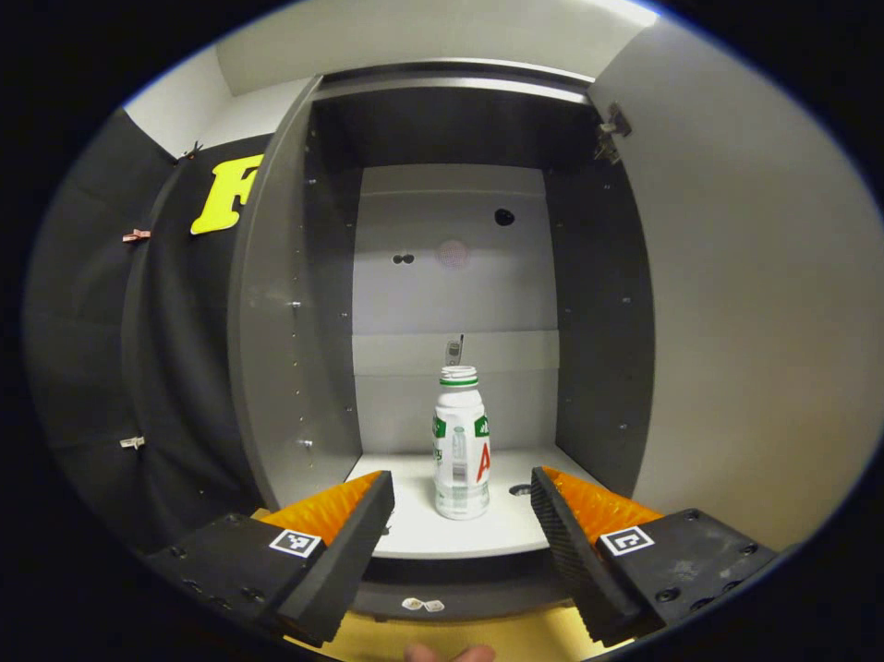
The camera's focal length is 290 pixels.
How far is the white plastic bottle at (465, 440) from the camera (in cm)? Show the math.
True size ≈ 5.9 cm
Edge pixels: (433, 440), (490, 440)
Size in pixels = 490 - 433 = 57 px
Distance = focal length * true size / size in pixels = 290 * 5.9 / 57 = 30.0 cm
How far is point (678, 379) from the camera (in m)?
0.207
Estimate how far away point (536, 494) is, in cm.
13.1
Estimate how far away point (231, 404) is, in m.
0.587
